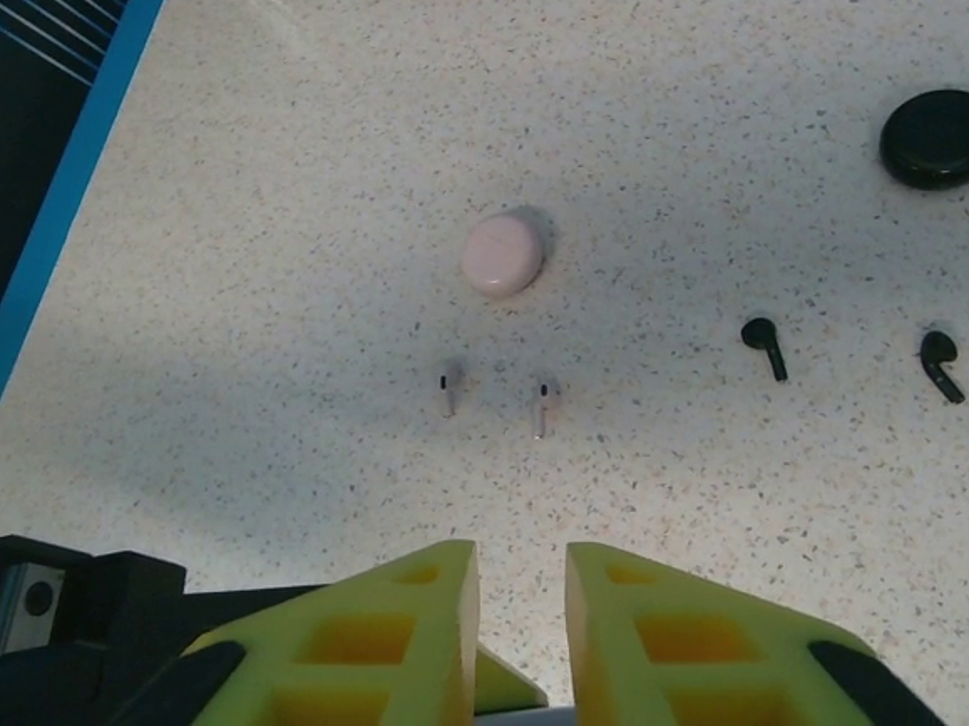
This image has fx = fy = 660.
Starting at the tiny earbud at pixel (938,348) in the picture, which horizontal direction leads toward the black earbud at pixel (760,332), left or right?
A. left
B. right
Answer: A. left
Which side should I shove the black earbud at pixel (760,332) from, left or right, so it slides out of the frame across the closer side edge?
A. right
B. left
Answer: B. left
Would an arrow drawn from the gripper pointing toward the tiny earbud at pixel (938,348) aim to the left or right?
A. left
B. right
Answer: B. right
